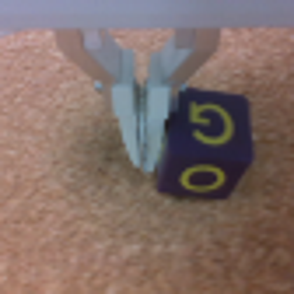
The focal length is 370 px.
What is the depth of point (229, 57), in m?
0.22
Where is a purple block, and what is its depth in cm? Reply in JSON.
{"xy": [204, 148], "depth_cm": 15.8}
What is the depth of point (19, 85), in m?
0.25
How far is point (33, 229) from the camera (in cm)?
18.9
